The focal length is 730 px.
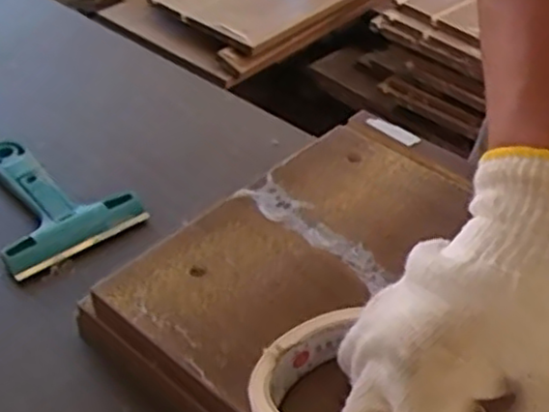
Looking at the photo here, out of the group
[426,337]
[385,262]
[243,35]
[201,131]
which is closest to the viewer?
[426,337]

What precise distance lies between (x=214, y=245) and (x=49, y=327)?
0.380 feet

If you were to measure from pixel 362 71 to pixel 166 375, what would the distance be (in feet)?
3.982

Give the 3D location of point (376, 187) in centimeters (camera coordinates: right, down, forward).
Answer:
(6.8, -1.3, 48.2)

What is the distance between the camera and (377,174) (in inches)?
19.35

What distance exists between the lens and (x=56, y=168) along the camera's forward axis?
563 millimetres

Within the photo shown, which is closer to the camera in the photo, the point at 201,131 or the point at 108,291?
the point at 108,291

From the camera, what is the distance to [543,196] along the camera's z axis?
28.3cm

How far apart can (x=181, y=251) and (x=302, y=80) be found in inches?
46.64

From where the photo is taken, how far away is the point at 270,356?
343 mm

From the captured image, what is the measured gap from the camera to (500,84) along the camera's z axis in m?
0.317

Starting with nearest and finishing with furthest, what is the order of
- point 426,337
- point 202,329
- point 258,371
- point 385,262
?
point 426,337
point 258,371
point 202,329
point 385,262

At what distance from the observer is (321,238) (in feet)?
1.433

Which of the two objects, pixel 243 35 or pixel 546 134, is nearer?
pixel 546 134

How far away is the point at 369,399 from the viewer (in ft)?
0.980

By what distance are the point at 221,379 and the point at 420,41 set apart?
1046 millimetres

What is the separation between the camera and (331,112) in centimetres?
168.1

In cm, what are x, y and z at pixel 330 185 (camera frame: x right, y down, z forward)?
(3.7, -1.4, 47.9)

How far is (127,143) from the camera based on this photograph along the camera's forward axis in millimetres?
599

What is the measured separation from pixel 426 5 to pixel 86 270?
39.49 inches

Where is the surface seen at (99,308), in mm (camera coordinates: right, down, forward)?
(-97, 57, 405)

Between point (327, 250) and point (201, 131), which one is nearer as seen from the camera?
point (327, 250)

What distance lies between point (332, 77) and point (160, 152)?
96.8 cm
